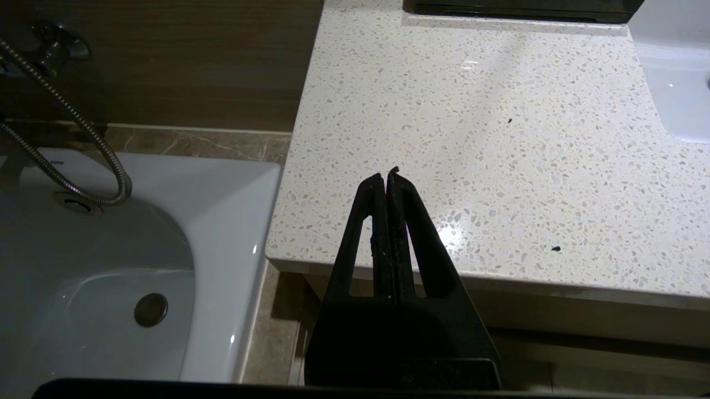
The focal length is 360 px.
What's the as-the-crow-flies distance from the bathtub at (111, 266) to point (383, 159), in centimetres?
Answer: approx. 61.3 centimetres
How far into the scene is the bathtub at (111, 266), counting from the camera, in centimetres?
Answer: approx. 65.9 centimetres
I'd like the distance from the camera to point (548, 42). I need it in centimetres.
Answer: approx. 34.9 centimetres
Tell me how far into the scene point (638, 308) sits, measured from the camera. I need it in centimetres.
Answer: approx. 27.1 centimetres
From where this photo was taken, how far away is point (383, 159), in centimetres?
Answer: approx. 29.9 centimetres
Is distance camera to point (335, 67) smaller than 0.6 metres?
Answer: yes
